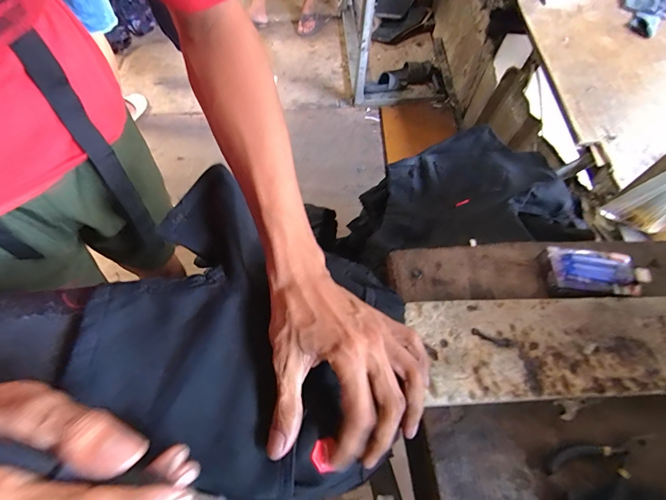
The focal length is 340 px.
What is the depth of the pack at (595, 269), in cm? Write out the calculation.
Opposite edges: (551, 266), (633, 274)
Actual size ≈ 9.2 cm
Size in pixels = sqrt((633 - 551)^2 + (274 - 266)^2) = 82 px
Distance from the camera = focal length * actual size / size in pixels = 340 * 9.2 / 82 = 38.1 cm
